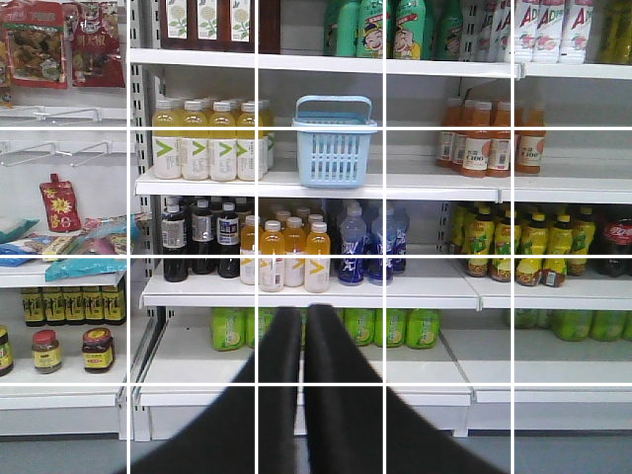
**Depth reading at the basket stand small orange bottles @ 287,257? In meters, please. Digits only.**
1.27

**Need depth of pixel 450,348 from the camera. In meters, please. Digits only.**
1.51

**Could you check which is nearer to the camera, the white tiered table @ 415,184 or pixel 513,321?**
white tiered table @ 415,184

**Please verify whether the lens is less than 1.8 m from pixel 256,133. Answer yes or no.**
Yes

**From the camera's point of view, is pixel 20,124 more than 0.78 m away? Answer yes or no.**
Yes

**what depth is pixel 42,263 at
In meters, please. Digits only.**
1.22

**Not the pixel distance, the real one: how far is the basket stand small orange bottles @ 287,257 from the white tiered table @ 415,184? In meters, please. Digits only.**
0.38

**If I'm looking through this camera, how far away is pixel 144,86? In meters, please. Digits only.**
1.41

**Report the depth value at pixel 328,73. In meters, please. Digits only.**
1.44

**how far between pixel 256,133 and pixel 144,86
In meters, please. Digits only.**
0.47

